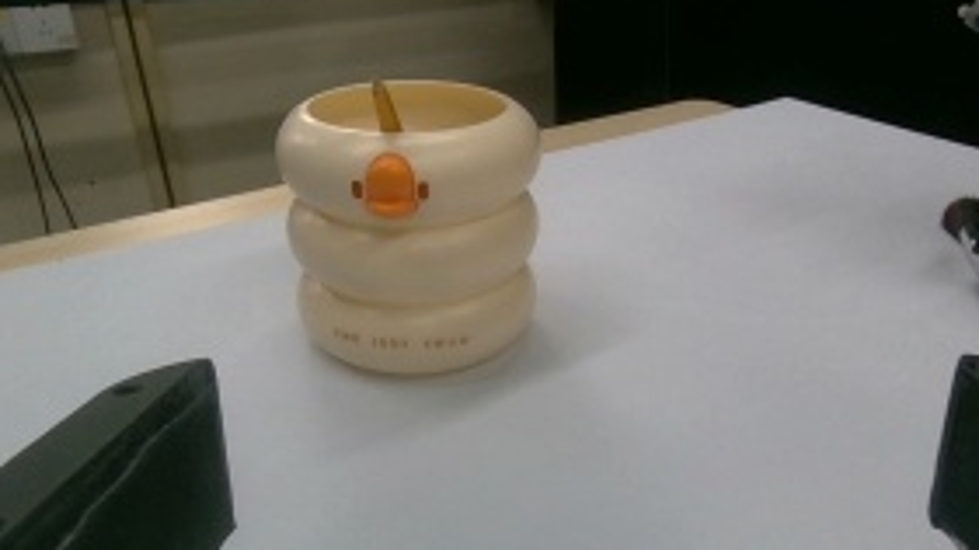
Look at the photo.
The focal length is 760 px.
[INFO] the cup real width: 9.6cm
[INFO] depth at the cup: 27.2cm
